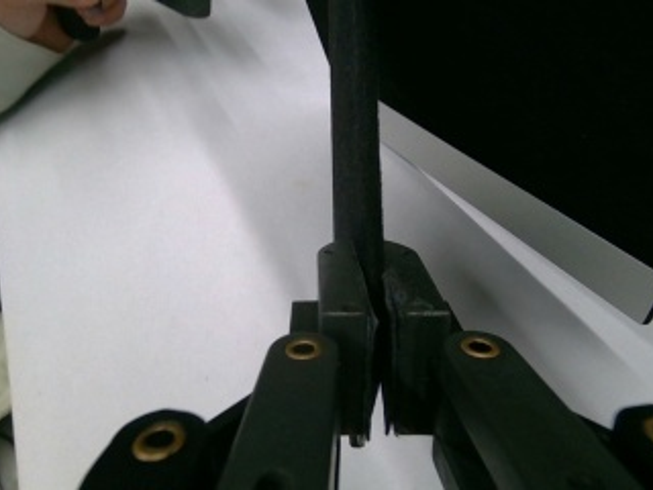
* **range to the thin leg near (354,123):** 90 mm
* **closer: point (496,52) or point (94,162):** point (496,52)
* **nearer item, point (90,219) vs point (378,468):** point (378,468)
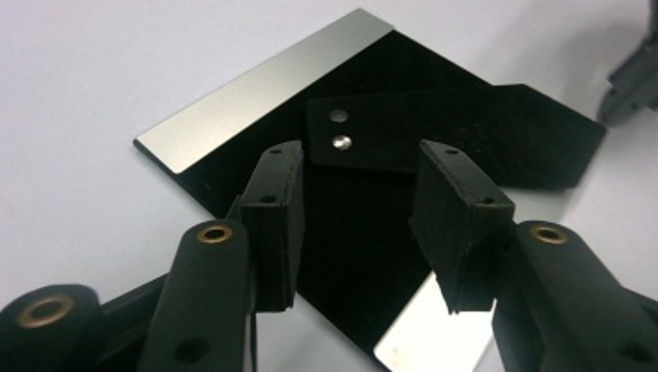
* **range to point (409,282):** 147 mm
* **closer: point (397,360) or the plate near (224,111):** point (397,360)
